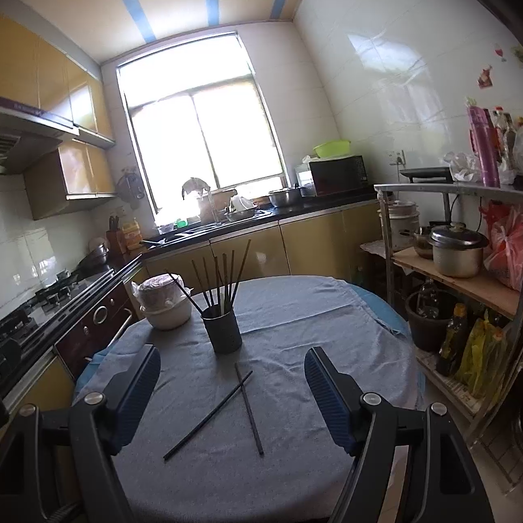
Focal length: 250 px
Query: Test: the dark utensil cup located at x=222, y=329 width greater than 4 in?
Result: No
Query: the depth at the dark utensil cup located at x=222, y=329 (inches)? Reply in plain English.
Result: The range from the camera to the dark utensil cup located at x=222, y=329 is 22.3 in.
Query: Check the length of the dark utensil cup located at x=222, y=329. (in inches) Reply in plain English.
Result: A ruler laid along the dark utensil cup located at x=222, y=329 would read about 4.9 in.
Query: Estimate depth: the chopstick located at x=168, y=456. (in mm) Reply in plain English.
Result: From the viewpoint of this photo, the chopstick located at x=168, y=456 is 334 mm away.
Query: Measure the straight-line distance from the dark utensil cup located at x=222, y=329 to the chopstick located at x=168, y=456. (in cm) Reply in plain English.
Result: The distance separating the dark utensil cup located at x=222, y=329 and the chopstick located at x=168, y=456 is roughly 30.8 cm.
